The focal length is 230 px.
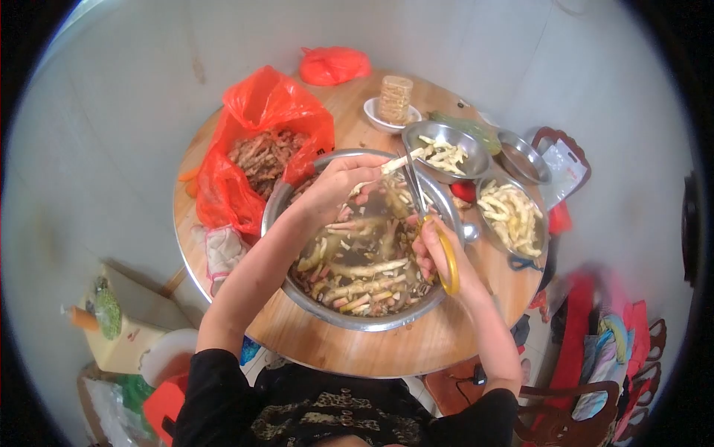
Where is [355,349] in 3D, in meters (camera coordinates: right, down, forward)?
(0.011, 0.227, 0.389)

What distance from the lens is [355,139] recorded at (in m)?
0.670

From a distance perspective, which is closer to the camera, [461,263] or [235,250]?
[461,263]

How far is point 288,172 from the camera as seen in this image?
43.0 centimetres

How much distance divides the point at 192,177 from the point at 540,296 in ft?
6.383

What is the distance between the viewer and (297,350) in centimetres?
37.2

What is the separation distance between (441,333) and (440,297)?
5.37 inches

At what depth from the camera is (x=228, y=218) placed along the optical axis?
438mm

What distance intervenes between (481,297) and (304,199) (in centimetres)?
27.9

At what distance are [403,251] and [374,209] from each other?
0.328 ft

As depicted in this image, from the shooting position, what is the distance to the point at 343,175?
11.31 inches

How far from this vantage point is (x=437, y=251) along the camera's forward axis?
0.274 metres

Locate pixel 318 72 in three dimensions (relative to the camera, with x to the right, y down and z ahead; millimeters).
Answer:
(-132, -658, 803)

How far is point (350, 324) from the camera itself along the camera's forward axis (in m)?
0.315

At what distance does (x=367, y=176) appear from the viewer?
0.301m

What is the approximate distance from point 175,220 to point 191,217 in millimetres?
61

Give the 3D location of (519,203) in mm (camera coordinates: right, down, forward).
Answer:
(417, -60, 446)

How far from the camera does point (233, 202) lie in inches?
17.44

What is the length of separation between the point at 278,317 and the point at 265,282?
0.137 metres
